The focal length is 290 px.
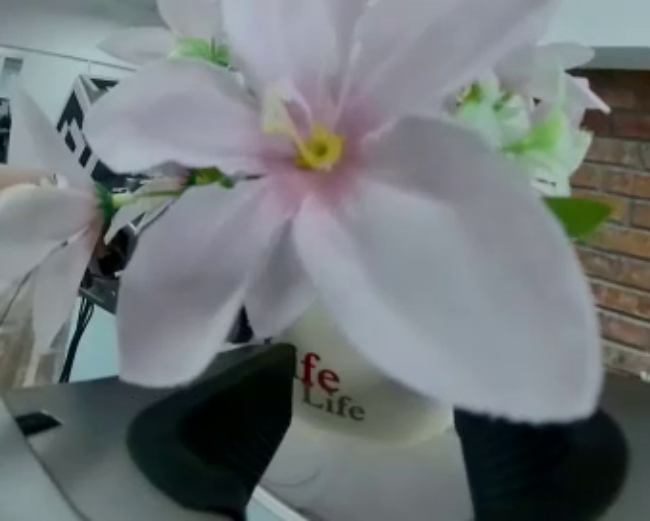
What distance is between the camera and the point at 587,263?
0.435 meters

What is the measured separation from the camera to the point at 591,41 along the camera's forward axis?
0.262m

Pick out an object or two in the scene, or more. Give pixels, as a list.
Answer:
- pot (340,403)

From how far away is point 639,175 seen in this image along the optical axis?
12.86 inches

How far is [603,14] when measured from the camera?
22.8cm

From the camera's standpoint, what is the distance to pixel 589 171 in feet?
1.325

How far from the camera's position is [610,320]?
406 millimetres

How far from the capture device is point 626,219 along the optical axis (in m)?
0.363
